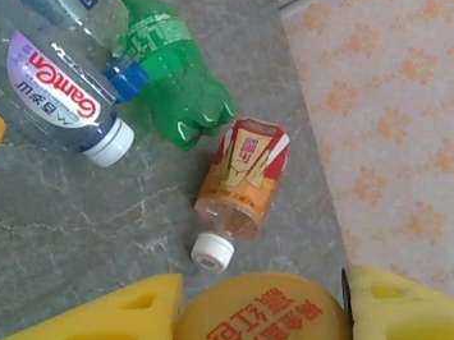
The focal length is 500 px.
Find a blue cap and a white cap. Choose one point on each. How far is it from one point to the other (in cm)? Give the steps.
Blue cap: pixel (129, 78), depth ~ 34.7 cm
White cap: pixel (211, 253), depth ~ 37.9 cm
Gap in the image plane ~ 14.0 cm
Depth gap = 37.9 - 34.7 = 3.2 cm
Total distance = sqrt(gap in the image plane**2 + depth gap**2) = sqrt(14.0**2 + 3.2**2) = 14.4 cm
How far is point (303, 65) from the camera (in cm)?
81.6
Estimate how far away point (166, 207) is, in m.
0.391
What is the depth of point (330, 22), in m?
0.805
